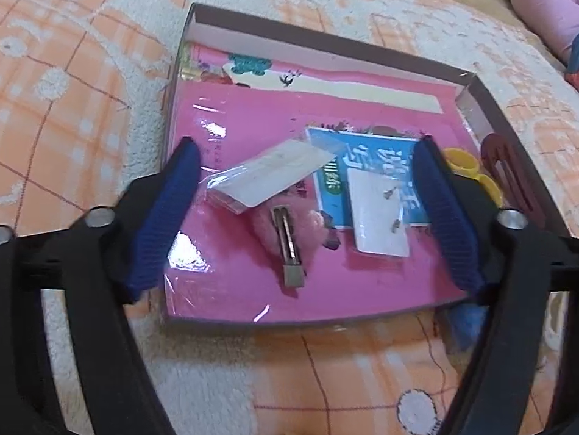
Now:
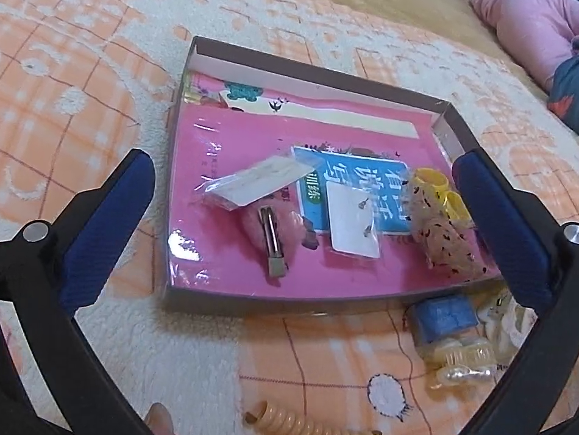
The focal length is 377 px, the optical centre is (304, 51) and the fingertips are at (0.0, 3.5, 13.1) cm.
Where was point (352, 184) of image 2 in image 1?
[375, 169]
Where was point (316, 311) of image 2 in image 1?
[338, 325]
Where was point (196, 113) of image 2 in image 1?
[196, 91]
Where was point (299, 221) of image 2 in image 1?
[319, 221]
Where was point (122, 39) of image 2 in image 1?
[112, 10]
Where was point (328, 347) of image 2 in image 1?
[354, 364]
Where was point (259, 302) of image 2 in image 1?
[270, 324]
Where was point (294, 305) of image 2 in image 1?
[310, 324]
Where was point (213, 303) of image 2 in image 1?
[217, 326]
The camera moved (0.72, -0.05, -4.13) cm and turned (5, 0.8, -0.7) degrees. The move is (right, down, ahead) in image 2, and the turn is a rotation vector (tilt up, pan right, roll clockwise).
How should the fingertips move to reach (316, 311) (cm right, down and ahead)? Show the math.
Same point in image 1: (338, 325)
Lens distortion: too large to triangulate
Estimated depth ≈ 17.5 cm
Right of the camera ≈ 0.7 cm
Down from the camera ≈ 14.6 cm
From the fingertips = (right, down, depth) - fingertips = (0.7, 14.6, 17.5) - (0.0, 3.5, 13.1) = (0.7, 11.1, 4.4) cm
Is that point where the fingertips would close? no
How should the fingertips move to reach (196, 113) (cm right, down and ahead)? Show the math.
Same point in image 1: (196, 91)
Lens distortion: too large to triangulate
Estimated depth ≈ 29.6 cm
Right of the camera ≈ -8.8 cm
Down from the camera ≈ 5.0 cm
From the fingertips = (right, down, depth) - fingertips = (-8.8, 5.0, 29.6) - (0.0, 3.5, 13.1) = (-8.8, 1.5, 16.5) cm
Is that point where the fingertips would close? no
